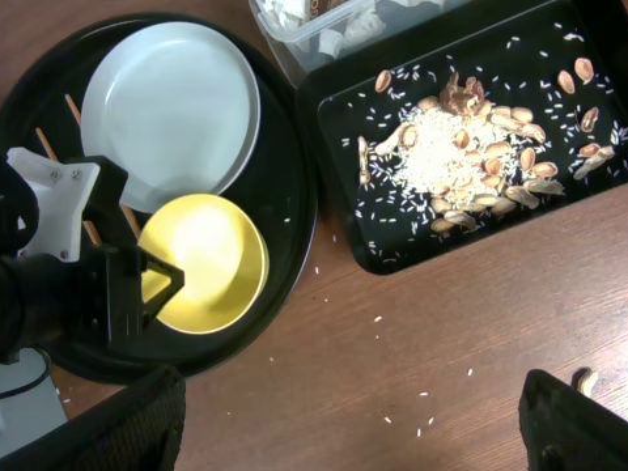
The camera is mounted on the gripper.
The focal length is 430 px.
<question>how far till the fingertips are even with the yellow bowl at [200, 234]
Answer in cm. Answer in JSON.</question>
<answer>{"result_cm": 28.2}</answer>
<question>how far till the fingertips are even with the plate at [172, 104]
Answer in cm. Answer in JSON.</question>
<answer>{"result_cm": 36.7}</answer>
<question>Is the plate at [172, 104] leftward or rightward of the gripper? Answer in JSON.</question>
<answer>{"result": "left"}</answer>
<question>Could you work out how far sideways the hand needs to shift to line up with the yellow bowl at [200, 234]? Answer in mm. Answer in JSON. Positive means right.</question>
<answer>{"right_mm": -139}</answer>
